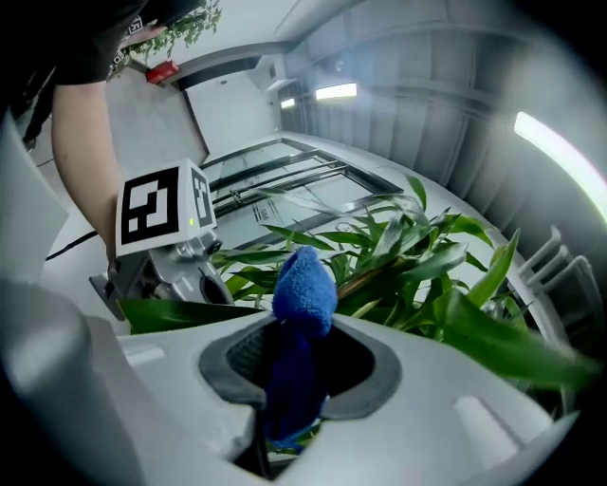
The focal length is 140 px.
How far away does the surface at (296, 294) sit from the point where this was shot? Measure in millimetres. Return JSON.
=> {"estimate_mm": 80}
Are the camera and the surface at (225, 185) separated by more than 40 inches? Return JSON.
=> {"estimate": true}
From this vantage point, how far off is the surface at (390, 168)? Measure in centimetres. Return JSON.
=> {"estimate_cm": 165.0}
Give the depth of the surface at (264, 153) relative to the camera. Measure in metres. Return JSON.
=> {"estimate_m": 3.115}
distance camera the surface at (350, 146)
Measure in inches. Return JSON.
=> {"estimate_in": 99.1}
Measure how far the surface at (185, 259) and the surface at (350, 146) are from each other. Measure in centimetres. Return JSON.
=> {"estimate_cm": 329.5}
